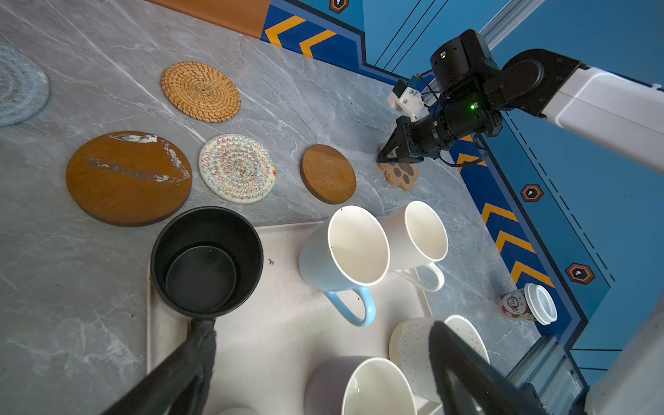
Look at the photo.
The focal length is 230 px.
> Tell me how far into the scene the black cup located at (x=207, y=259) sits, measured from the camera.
26 centimeters
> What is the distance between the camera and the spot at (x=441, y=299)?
44 centimeters
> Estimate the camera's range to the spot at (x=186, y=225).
21 centimeters
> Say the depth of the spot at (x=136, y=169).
26 centimeters
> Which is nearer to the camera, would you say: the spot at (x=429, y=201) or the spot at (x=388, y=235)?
the spot at (x=388, y=235)
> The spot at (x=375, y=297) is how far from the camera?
36 centimeters
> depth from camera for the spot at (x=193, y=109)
33 centimeters
